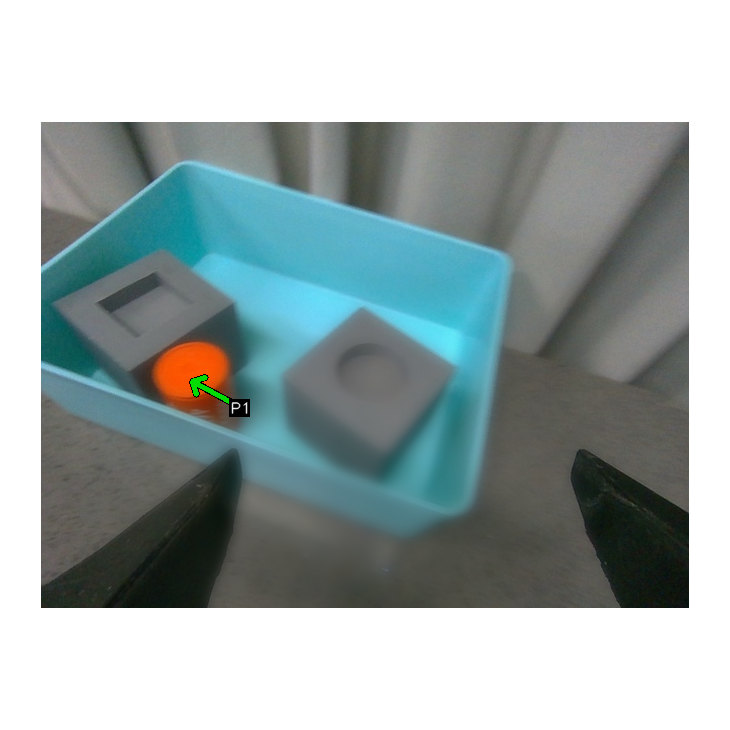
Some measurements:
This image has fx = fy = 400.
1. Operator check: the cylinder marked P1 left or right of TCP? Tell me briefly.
To line up with the cylinder marked P1, the gripper must shift left.
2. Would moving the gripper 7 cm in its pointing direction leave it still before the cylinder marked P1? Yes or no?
yes
